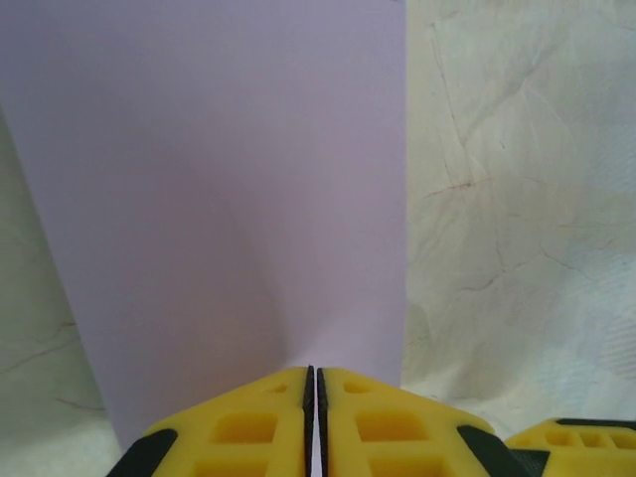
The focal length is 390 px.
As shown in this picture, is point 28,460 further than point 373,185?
No

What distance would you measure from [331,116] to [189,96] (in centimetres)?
3.8

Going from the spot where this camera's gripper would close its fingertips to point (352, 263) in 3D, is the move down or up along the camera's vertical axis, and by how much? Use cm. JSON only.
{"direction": "up", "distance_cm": 2.8}

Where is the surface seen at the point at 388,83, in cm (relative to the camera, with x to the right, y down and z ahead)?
(2.2, -4.4, 11.1)

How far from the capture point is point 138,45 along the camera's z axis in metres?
0.07

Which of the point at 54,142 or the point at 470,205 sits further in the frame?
the point at 470,205

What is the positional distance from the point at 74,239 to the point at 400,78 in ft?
0.31

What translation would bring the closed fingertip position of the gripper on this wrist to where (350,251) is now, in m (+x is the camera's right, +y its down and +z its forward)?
(0.011, -0.031, 0.027)

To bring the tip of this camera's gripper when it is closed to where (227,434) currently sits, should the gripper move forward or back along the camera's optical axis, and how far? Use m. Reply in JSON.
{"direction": "back", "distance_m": 0.021}

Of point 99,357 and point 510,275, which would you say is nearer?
point 99,357

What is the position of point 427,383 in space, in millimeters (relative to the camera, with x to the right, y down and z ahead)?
(50, 62, 168)

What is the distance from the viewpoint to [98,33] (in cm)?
6.9

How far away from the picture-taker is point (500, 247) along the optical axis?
17.2cm

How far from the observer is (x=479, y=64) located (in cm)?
13.1

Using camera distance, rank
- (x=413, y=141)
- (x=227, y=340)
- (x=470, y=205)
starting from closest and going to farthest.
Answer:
(x=227, y=340) → (x=413, y=141) → (x=470, y=205)

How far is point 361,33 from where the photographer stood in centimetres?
10.1

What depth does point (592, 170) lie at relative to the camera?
207mm

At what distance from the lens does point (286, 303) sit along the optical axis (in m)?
0.11

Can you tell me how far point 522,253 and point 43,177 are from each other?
19.0 centimetres

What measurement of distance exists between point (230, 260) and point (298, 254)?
2.0 cm

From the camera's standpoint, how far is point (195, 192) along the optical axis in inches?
3.44

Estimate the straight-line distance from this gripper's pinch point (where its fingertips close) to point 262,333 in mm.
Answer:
24

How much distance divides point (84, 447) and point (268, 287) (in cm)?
5.6

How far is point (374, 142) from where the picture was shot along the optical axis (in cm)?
11.4

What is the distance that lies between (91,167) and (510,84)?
0.469ft

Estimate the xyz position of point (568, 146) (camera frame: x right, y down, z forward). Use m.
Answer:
(0.122, -0.044, 0.184)

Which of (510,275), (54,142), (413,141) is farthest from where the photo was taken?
(510,275)
